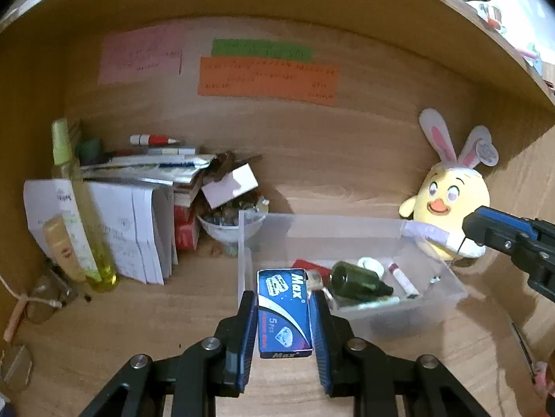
If I'm looking through this camera, how far away is the dark green bottle near (351, 282)? No need to be exact. Spell it out. ten inches
Wider than 0.8 inches? I mean the dark green bottle near (351, 282). yes
